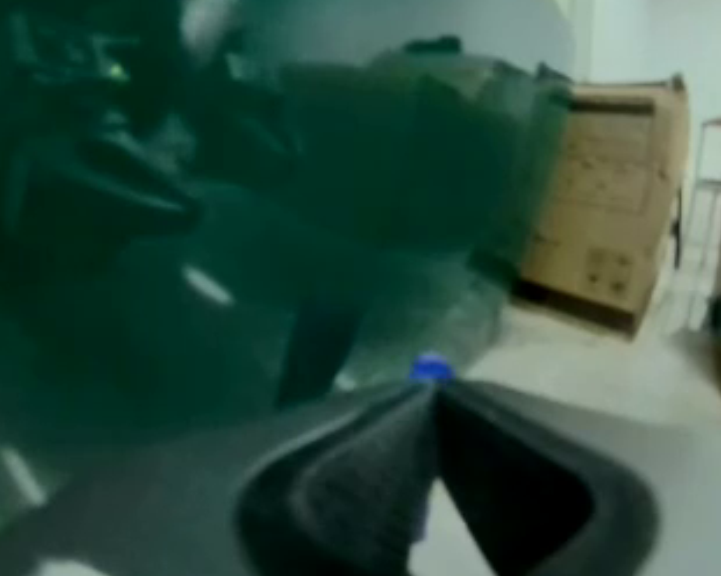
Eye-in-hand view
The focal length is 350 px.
Input: Estimate the true distance between the spot at (547, 393) and the spot at (612, 293). Answer in a sentence.
Output: The distance of the spot at (547, 393) from the spot at (612, 293) is about 0.285 m.
Input: Could you tell me how far apart the spot at (168, 416) and the spot at (408, 89) really are? Answer in a sentence.
Output: Measured point to point, the spot at (168, 416) and the spot at (408, 89) are 0.245 m apart.
Input: What depth would a depth sensor at the camera report for the spot at (168, 416)? Answer in a sentence.
Output: The distance between the lens and the spot at (168, 416) is 0.199 m.
Input: Tell me whether the spot at (612, 293) is closer to the camera than the spot at (547, 393). (Y/N)
Output: N
